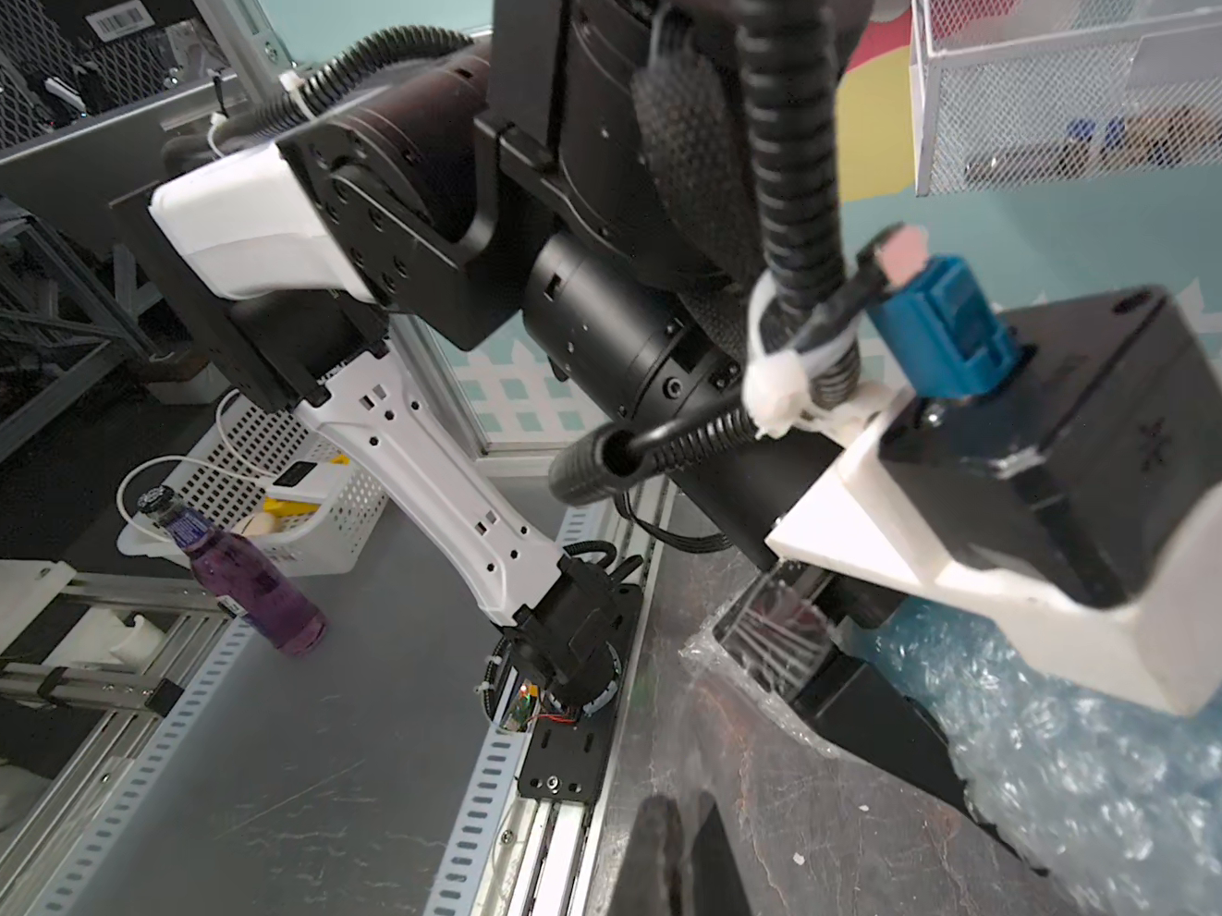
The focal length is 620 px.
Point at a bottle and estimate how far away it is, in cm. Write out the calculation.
Pixel: (237, 573)
Edges: (146, 493), (316, 643)
Size in pixels = sqrt((316 - 146)**2 + (643 - 493)**2) = 227 px
True size ~ 21.3 cm
Depth = focal length * true size / size in pixels = 620 * 21.3 / 227 = 58.2 cm
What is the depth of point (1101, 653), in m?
0.080
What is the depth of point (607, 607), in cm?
47.7
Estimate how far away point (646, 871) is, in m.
0.075
